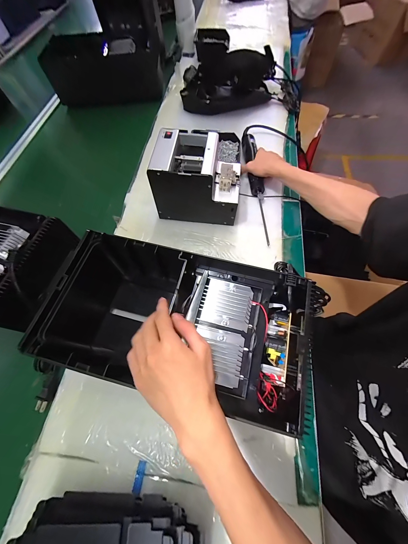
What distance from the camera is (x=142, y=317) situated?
0.410 meters

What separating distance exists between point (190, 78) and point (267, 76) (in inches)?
9.93

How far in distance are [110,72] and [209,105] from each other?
0.332m

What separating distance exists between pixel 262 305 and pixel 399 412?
0.182 meters

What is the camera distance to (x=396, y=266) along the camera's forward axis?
1.084 feet

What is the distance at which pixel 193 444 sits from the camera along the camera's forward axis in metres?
0.201

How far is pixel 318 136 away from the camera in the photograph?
1122 mm

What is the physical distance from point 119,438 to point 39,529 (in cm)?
11.1

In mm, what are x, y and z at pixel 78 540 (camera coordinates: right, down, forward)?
(-139, 297, 236)

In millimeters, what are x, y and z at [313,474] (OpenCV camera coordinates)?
(163, 302, 318)

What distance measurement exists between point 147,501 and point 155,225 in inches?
18.73

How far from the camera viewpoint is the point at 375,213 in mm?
363

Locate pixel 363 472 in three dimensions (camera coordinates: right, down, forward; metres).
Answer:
(0.208, 0.262, 0.279)

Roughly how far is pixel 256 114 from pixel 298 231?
451 millimetres

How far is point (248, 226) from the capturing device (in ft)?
1.667

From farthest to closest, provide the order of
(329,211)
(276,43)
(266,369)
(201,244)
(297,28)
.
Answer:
(297,28) > (276,43) > (201,244) > (329,211) > (266,369)

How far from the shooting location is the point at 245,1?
1.074 m

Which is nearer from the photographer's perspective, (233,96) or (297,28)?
(233,96)

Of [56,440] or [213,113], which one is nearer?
[56,440]

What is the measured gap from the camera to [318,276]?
2.634ft

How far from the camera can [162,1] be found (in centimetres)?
107.5

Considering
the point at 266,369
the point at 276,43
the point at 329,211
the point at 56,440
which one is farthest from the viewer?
the point at 276,43

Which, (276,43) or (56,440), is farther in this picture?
(276,43)
